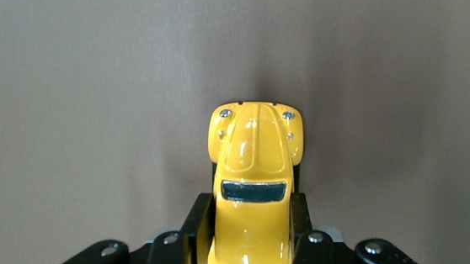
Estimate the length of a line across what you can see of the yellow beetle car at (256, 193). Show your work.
Physical size ≈ 3.6 cm
Edges: (213, 193), (291, 193)
Size in pixels = 291 − 213 = 78 px
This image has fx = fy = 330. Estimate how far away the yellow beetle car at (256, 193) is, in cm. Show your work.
Depth = focal length × physical size / size in pixels = 330 × 3.6 / 78 = 15.2 cm
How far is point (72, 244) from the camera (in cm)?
17.3
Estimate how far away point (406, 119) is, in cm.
17.1
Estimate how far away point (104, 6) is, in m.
0.165
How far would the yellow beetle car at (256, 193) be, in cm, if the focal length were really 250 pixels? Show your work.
Depth = focal length × physical size / size in pixels = 250 × 3.6 / 78 = 11.5 cm
